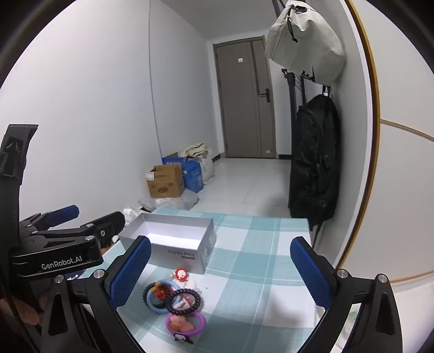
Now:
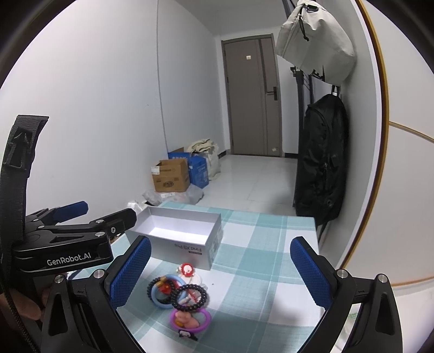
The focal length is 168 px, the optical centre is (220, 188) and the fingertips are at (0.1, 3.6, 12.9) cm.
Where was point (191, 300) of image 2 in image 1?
[186, 304]
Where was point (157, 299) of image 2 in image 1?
[152, 304]
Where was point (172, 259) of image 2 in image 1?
[166, 264]
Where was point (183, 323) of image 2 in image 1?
[178, 327]
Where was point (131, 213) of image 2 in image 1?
[120, 216]
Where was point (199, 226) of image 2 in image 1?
[192, 231]
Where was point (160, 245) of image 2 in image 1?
[154, 251]
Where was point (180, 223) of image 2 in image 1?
[173, 228]
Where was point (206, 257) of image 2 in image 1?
[199, 262]
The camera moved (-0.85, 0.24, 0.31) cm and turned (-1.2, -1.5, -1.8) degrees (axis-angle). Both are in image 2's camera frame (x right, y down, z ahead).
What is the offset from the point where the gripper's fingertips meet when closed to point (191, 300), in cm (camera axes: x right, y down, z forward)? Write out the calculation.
Same point in image 1: (186, 304)
Lens distortion: too large to triangulate
Estimated depth ≈ 21.2 cm
Right of the camera ≈ -4.4 cm
Down from the camera ≈ 17.1 cm
Offset = (right, down, depth) − fingertips = (-4.4, 17.1, 21.2) − (0.1, 3.6, 12.9) = (-4.5, 13.5, 8.3) cm
Between the fingers? no
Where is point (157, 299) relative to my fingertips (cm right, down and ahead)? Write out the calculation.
Same point in image 1: (152, 304)
Lens distortion: too large to triangulate
Estimated depth ≈ 20.4 cm
Right of the camera ≈ -9.8 cm
Down from the camera ≈ 17.1 cm
Offset = (right, down, depth) − fingertips = (-9.8, 17.1, 20.4) − (0.1, 3.6, 12.9) = (-9.9, 13.5, 7.5) cm
Between the fingers? no
